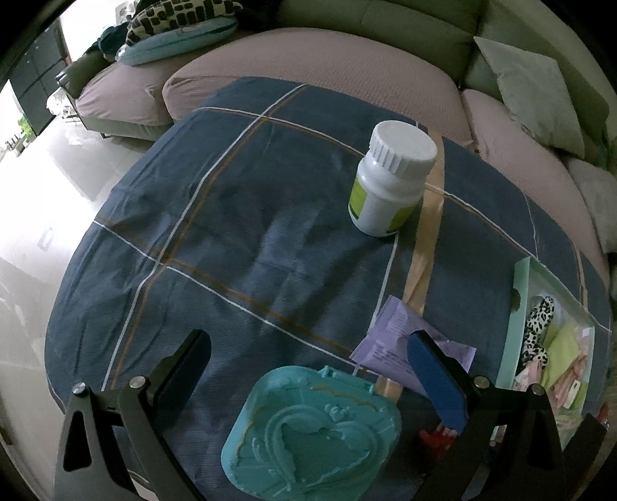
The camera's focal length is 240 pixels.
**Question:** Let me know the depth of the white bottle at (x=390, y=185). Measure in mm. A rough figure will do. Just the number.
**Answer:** 159

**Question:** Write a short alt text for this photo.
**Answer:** A gripper reaches over a cloth-covered table holding assorted household items, with a sofa behind it.

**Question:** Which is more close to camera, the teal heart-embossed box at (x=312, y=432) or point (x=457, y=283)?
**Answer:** teal heart-embossed box at (x=312, y=432)

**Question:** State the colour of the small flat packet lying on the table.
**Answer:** The packet is light purple.

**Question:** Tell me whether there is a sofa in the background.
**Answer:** Yes, there is a sofa in the background.

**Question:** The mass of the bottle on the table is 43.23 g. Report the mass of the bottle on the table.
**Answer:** The bottle's mass is 43.23 g.

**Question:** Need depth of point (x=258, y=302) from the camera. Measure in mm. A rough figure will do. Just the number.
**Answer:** 184

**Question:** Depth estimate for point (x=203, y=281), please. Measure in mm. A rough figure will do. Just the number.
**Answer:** 186

